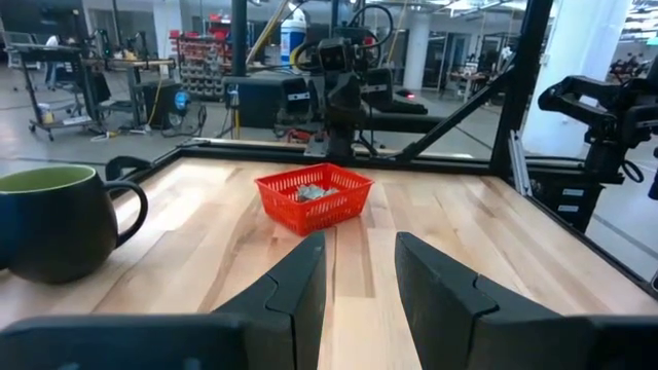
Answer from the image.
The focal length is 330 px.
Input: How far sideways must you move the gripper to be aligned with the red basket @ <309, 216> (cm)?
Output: Left 4.0 centimetres.
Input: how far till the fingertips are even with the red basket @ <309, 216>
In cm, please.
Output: 29.7 centimetres.
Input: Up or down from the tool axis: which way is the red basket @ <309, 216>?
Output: Down.
